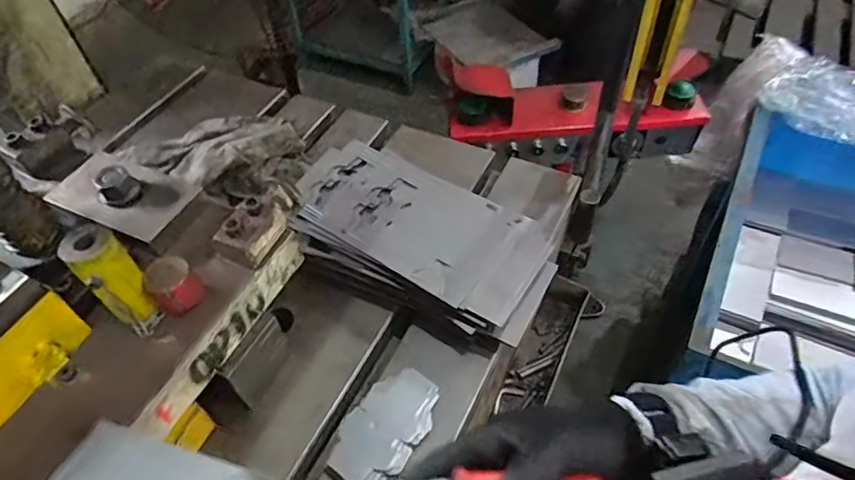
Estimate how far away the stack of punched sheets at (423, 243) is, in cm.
65.5
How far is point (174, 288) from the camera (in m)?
0.477
